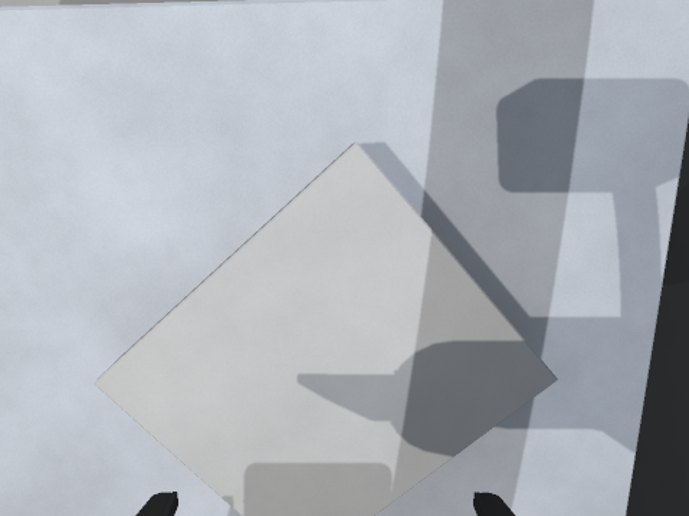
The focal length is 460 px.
Relative to my fingers, pixel column 462, row 177 is on my right.
Moving straight along its axis, the tool tip reaches the level of the box located at column 327, row 362 after 0.073 metres.
Along the tool axis, pixel column 308, row 9 sits beyond the tool tip by 0.110 metres.
Distance from the claw tips to pixel column 328, row 272 is estimated at 0.085 metres.
Along the tool axis, pixel column 462, row 177 sits beyond the tool tip by 0.108 metres.
